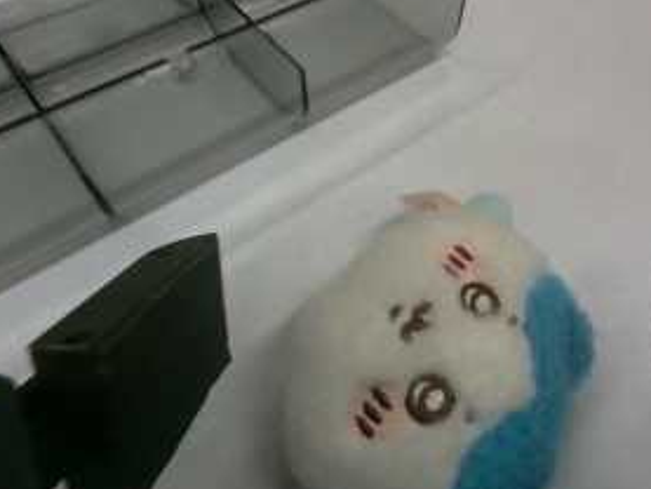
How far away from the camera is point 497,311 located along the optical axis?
0.092m

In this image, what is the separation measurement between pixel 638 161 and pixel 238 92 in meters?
0.120

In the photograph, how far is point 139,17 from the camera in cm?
17.4

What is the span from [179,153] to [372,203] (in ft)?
0.171

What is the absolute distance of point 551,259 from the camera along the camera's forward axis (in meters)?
0.132

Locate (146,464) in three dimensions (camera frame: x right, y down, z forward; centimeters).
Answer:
(-2.3, 2.9, 7.0)

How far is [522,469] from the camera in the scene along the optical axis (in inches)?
3.26

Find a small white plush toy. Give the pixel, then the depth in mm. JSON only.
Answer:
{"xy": [431, 372], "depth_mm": 85}

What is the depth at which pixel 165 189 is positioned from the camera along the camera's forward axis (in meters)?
0.142

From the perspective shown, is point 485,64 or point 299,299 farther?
point 485,64

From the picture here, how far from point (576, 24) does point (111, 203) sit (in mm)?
173

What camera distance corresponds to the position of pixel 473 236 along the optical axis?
0.102 m

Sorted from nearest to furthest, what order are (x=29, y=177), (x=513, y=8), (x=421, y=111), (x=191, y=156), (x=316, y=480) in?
(x=316, y=480) → (x=29, y=177) → (x=191, y=156) → (x=421, y=111) → (x=513, y=8)

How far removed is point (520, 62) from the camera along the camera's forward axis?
173mm

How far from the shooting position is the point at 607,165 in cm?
14.7

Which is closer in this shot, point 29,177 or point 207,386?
point 207,386

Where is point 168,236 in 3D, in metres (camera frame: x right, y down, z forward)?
(-0.041, -0.002, 0.143)

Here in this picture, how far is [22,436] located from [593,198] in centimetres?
14.2
